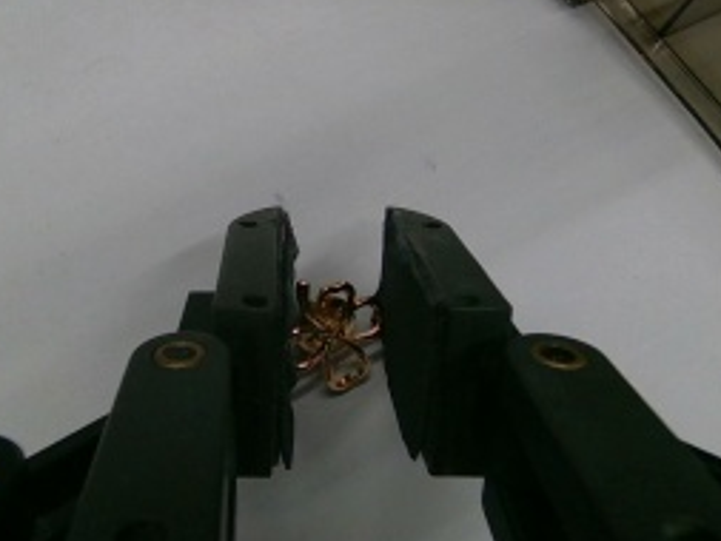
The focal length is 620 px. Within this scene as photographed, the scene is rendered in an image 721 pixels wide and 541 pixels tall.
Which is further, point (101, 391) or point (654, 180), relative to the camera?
point (654, 180)

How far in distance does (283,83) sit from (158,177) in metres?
0.035

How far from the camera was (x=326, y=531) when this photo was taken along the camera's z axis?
10.2cm

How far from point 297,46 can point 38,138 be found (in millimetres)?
59

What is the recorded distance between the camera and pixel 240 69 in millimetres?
133

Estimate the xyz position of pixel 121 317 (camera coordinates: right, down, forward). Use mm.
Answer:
(-44, 9, 110)

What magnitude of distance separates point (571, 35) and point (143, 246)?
10.7cm

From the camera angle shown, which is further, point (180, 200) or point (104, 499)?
point (180, 200)

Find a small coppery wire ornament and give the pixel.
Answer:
[337, 337]

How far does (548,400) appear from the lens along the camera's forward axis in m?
0.066

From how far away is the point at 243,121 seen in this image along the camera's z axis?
12.8 cm

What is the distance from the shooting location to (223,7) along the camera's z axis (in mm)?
139

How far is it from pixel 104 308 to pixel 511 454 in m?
0.076

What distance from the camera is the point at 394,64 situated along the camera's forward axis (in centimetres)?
13.8

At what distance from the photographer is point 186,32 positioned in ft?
0.444

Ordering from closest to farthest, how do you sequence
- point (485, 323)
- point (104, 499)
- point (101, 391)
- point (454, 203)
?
point (104, 499) → point (485, 323) → point (101, 391) → point (454, 203)

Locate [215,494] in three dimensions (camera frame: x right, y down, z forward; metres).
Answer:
(-0.012, 0.019, 0.052)

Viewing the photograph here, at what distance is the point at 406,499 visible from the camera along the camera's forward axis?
0.345ft
